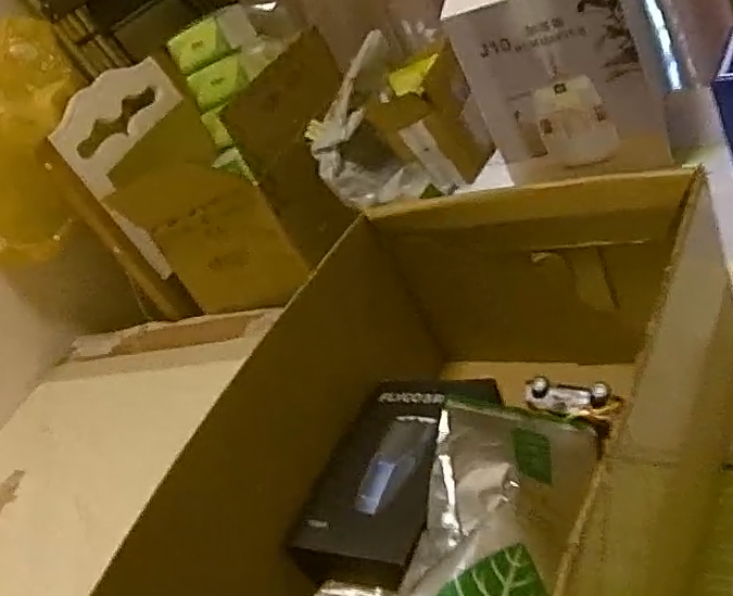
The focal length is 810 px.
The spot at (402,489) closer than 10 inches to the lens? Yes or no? No
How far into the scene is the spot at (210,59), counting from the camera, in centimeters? About 149.4 centimeters
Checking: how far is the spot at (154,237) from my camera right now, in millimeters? About 1384 millimeters
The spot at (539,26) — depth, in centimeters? About 58.3 centimeters
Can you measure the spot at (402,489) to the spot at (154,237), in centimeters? About 106.7 centimeters
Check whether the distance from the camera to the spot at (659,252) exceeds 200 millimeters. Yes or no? Yes
